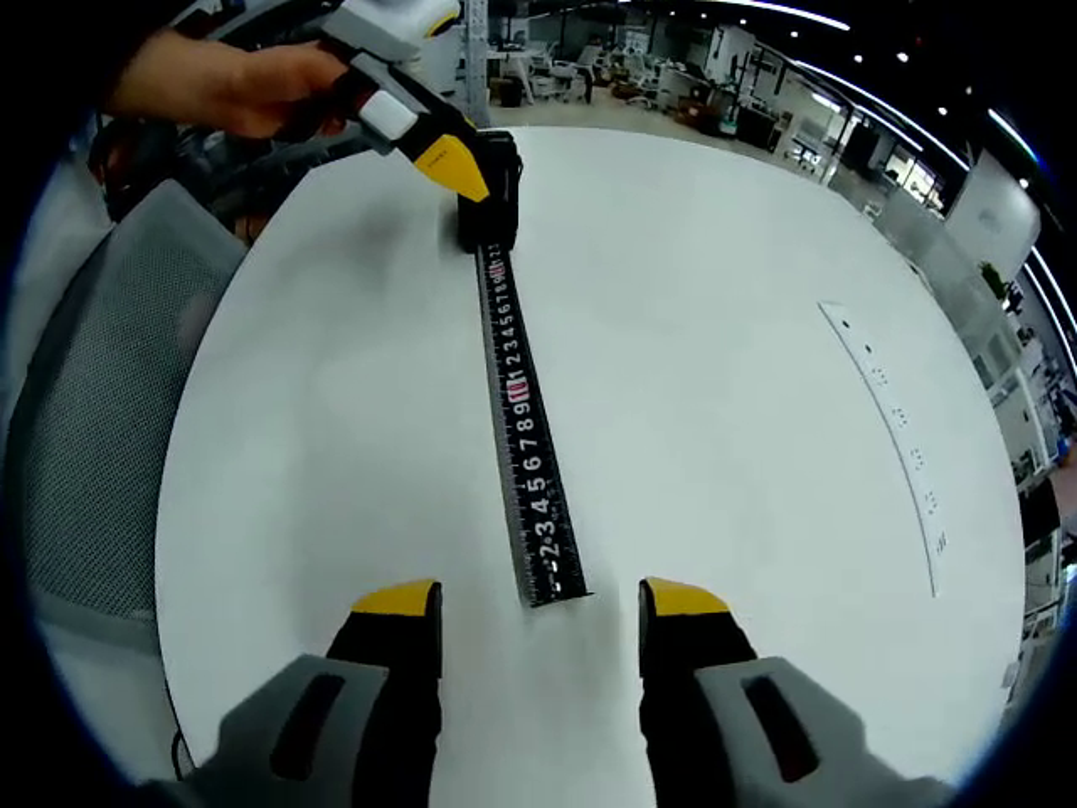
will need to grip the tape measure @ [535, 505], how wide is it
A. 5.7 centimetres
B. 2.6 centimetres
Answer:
B
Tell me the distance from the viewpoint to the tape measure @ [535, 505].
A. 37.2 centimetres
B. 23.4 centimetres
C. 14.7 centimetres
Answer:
C
